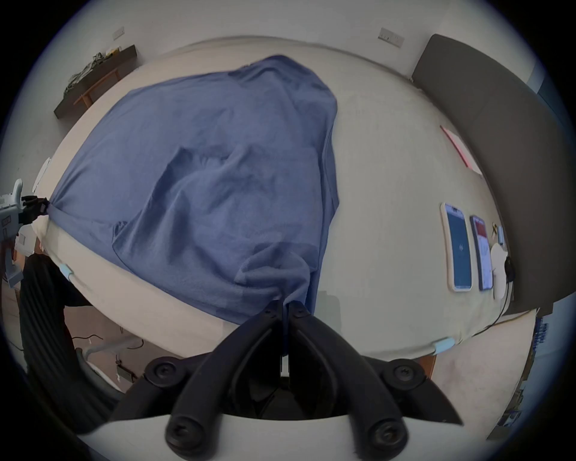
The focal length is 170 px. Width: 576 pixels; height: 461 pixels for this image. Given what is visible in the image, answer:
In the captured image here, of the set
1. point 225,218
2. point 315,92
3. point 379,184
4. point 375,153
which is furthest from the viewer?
point 315,92

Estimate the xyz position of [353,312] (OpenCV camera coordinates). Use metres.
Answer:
(0.073, 0.091, 0.168)

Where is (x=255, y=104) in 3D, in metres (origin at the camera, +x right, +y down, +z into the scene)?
(-0.056, -0.216, 0.237)

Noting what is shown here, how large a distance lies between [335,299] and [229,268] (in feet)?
0.381

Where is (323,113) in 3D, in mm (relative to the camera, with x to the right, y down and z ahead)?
(63, -206, 249)

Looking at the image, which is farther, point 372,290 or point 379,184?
point 379,184

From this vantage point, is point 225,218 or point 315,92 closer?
point 225,218

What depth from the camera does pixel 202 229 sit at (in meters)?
0.172

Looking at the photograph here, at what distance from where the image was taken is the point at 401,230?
0.667 feet

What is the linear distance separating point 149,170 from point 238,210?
169mm

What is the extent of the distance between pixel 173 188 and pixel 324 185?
19.2cm

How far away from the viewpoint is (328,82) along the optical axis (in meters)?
0.330

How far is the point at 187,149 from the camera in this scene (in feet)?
0.653

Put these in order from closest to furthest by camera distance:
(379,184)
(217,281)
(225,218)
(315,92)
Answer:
(217,281) < (225,218) < (379,184) < (315,92)

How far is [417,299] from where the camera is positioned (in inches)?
6.92

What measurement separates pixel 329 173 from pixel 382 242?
11.2 centimetres

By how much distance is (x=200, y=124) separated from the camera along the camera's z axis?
218 mm

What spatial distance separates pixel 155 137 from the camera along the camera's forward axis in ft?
0.693

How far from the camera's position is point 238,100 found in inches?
9.45

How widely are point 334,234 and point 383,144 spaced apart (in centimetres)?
20.9

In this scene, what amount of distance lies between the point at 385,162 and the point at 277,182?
187 mm

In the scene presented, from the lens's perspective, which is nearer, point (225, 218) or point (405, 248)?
point (225, 218)

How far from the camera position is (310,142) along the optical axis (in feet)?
0.725
